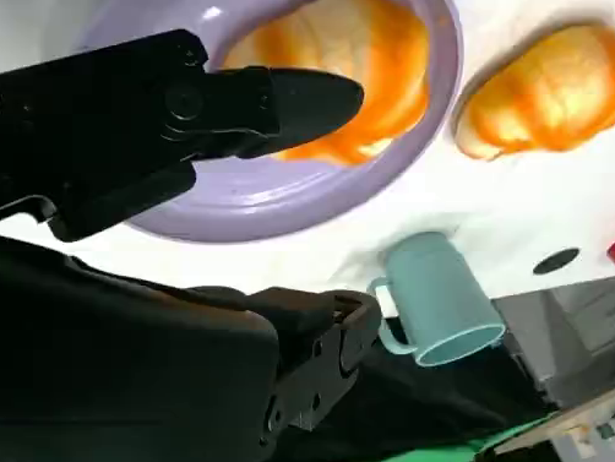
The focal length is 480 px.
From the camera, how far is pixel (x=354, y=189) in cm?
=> 30.8
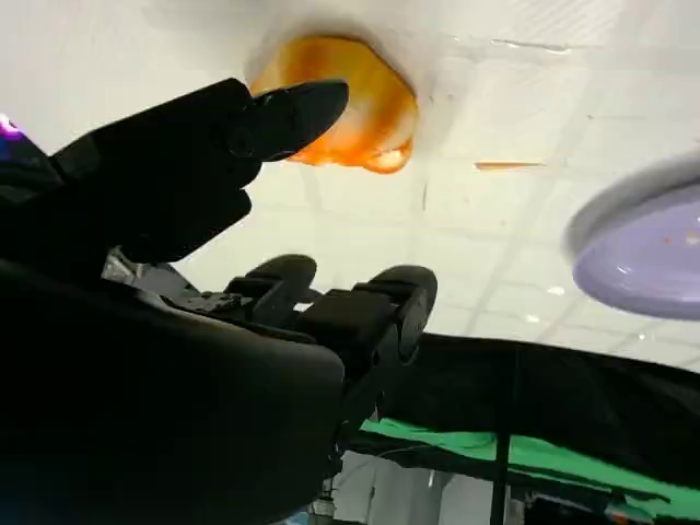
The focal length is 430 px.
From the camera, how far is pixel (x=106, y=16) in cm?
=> 23.6
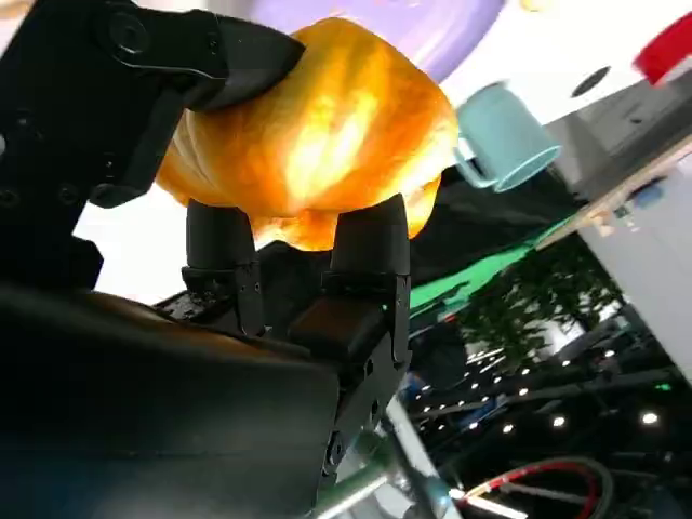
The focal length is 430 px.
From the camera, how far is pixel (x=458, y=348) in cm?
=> 289.7
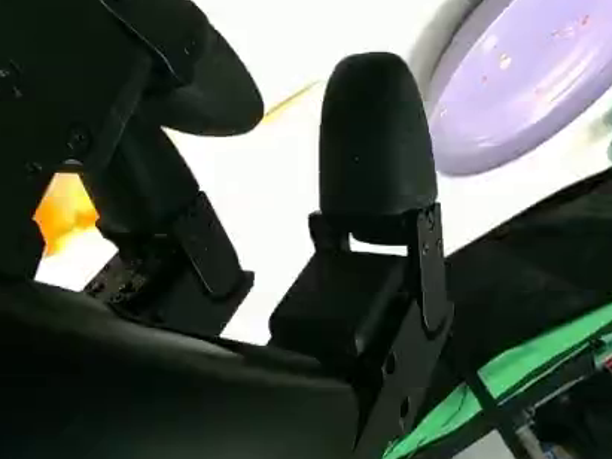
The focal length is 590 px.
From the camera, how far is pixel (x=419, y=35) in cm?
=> 30.2
